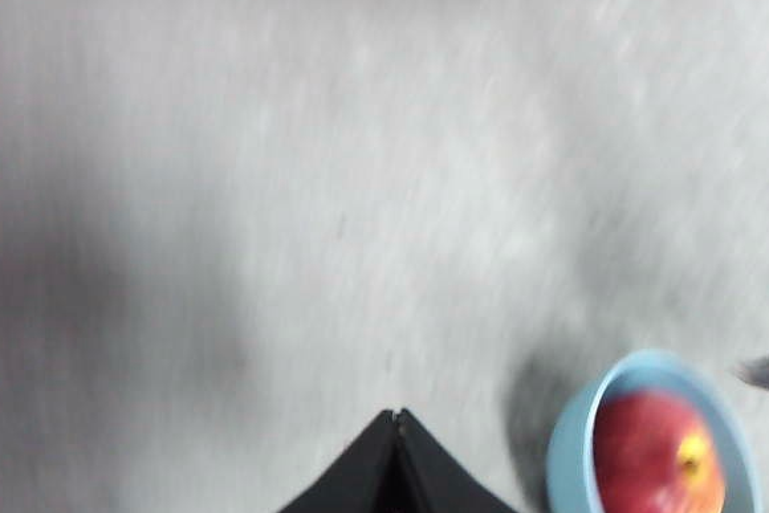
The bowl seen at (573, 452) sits 6.8 in from the gripper's fingertips.
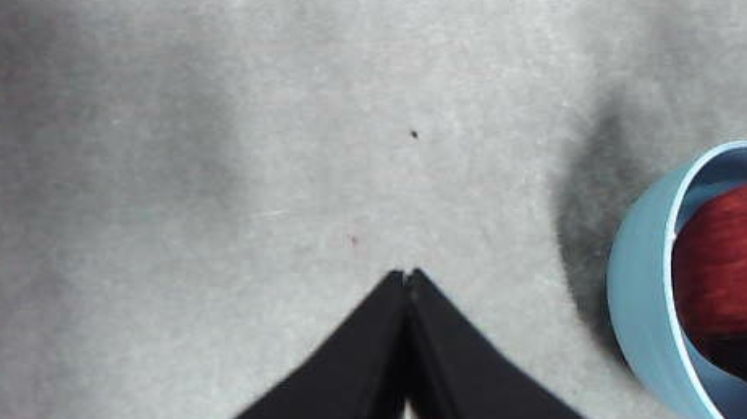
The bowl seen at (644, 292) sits 6.3 in from the gripper's fingertips.
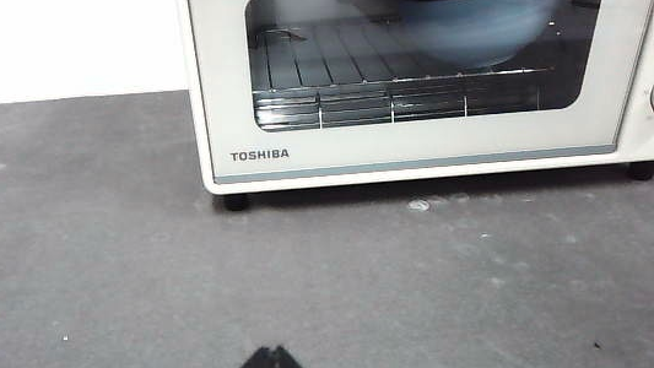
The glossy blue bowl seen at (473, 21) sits 12.2 in from the gripper's fingertips.
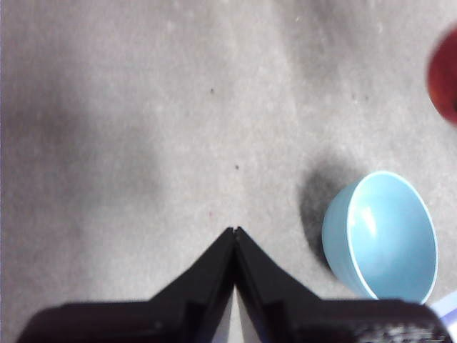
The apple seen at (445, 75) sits 7.6 in from the gripper's fingertips.
